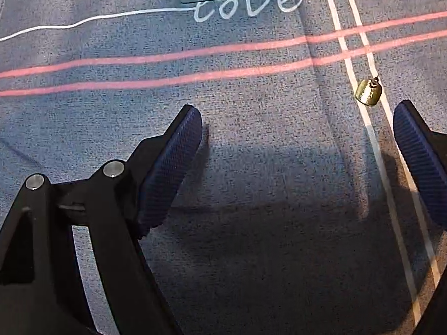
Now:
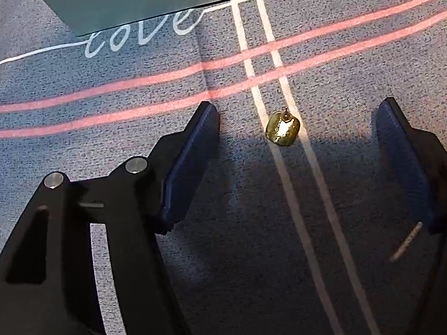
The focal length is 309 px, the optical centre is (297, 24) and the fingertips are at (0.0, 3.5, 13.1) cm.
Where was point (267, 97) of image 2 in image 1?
[357, 67]
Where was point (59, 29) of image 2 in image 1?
out of view
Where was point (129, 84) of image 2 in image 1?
[240, 47]
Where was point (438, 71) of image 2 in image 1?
out of view
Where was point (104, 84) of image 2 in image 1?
[216, 45]
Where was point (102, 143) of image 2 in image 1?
[213, 96]
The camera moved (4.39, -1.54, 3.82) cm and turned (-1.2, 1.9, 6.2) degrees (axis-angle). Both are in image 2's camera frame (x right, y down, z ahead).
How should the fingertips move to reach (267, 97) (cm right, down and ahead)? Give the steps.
In image 1: (357, 67)
Lens distortion: small
Without the rotation = (357, 67) rotated by (1.2, -1.9, -6.2) degrees = (350, 54)
Disparity in x = 350 - 267 = 83 px
Pixels from centre = 350 - 297 = 53 px
Depth = (focal length * move right - pixels from centre * move ahead) / disparity = (309 * 4.39 - 53 * 3.82) / 83 = (1356.51 - 202.46) / 83 = 1154.05 / 83 = 13.9 cm
Right of the camera = (x - centre x) * depth / focal length = (267 - 297) * 13.9 / 309 = -1.3 cm
Down from the camera = (y - centre y) * depth / focal length = (97 - 24) * 13.9 / 309 = 3.3 cm
From the fingertips = (right, down, depth) - fingertips = (-1.3, 3.3, 13.9) - (0.0, 3.5, 13.1) = (-1.3, -0.2, 0.8) cm
Between the fingers? maybe
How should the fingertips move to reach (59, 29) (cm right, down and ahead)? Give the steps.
In image 1: out of view, so can't triangulate
Depth ~ 13.7 cm
Right of the camera ~ -13.6 cm
Down from the camera ~ 0.3 cm
From the fingertips = (right, down, depth) - fingertips = (-13.6, 0.3, 13.7) - (0.0, 3.5, 13.1) = (-13.6, -3.2, 0.6) cm
Between the fingers? no
